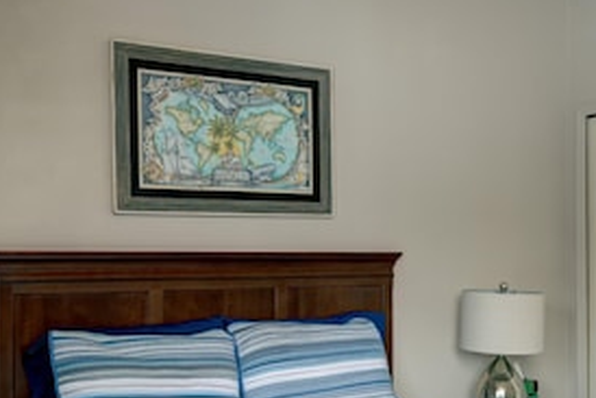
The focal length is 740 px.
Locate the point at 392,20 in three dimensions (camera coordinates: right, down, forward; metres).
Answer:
(0.42, -0.76, 3.25)

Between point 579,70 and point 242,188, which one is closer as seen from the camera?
point 242,188

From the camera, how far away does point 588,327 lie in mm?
3367

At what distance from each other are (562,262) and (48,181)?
234 cm

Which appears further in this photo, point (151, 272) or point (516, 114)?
point (516, 114)

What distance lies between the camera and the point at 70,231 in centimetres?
265

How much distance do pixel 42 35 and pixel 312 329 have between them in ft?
4.51

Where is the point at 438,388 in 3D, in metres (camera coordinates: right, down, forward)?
(0.63, 0.85, 3.20)

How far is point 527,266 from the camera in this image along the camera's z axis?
3424 mm

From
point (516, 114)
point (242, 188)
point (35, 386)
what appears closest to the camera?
point (35, 386)

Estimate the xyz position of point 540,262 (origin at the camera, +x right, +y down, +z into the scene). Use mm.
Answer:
(1174, 306, 3455)

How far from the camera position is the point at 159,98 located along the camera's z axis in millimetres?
2800

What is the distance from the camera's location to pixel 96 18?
275cm

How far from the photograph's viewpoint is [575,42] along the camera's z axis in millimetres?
3536

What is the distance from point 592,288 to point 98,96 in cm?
231

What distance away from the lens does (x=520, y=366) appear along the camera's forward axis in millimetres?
3415

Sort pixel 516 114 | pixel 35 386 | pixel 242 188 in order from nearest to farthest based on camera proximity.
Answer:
pixel 35 386
pixel 242 188
pixel 516 114

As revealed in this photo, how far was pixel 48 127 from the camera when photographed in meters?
2.65

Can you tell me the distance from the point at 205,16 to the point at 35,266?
1119 mm

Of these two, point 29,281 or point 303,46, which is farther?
point 303,46

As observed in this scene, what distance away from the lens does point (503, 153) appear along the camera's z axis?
342cm

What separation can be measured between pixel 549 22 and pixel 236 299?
80.3 inches

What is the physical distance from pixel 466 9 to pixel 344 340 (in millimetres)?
1654
